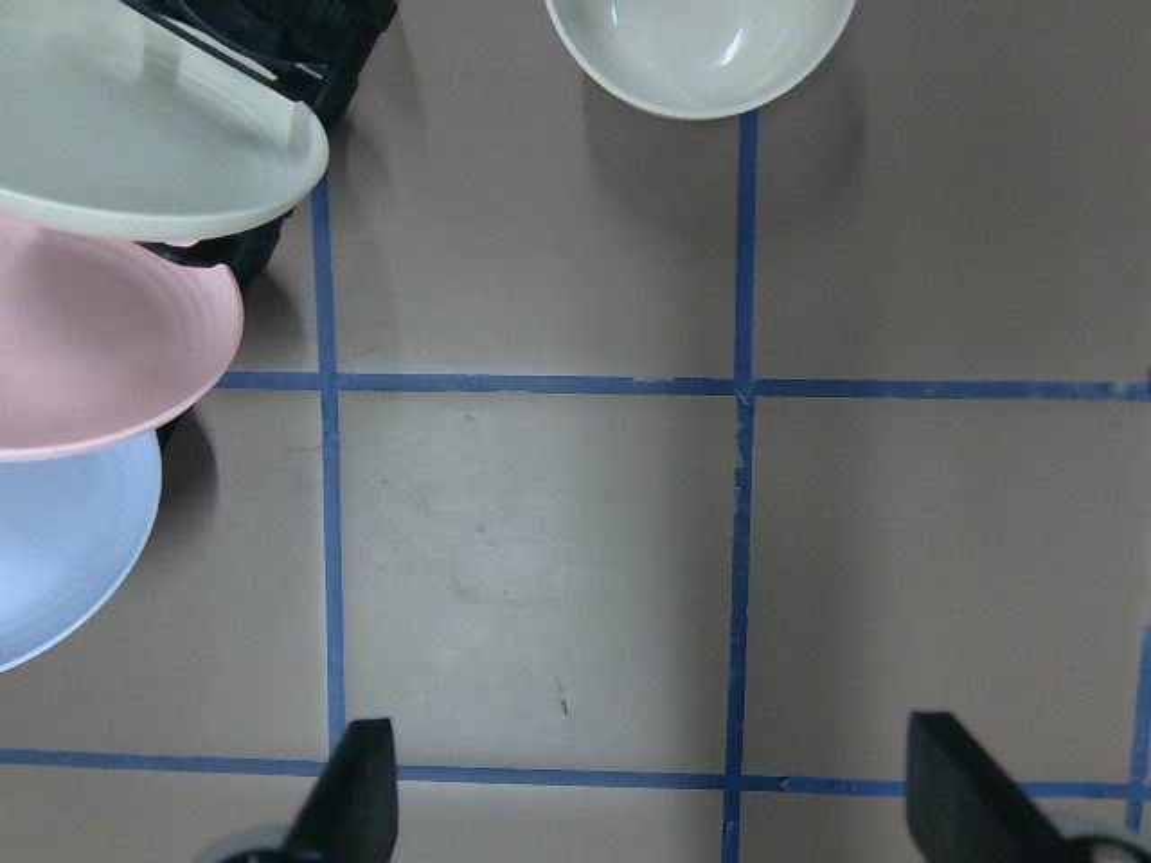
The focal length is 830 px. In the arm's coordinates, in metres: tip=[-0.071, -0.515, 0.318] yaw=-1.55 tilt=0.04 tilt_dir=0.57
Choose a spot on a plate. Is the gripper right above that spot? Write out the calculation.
Plate: at (78, 513)
Going straight down, the gripper lands at: (619, 490)
Offset right in the picture ≈ -0.297 m
Offset up in the picture ≈ -0.003 m
Picture right, in the arm's axes = (cos(yaw), sin(yaw)) = (cos(-1.55), sin(-1.55)) = (0.021, -1.000)
Picture up, in the arm's axes = (-sin(yaw), cos(yaw)) = (1.000, 0.021)
Move = offset right * picture right + offset up * picture up = -0.297 * (0.021, -1.000) + (-0.003) * (1.000, 0.021) = (-0.009, 0.297) m
Goal = tip + move = (-0.071, -0.515) + (-0.009, 0.297) = (-0.080, -0.218) m
Length of the move = sqrt((-0.009)^2 + 0.297^2) = 0.297 m
Lined up (within 0.02 m)? 0.297 >= 0.02, so no
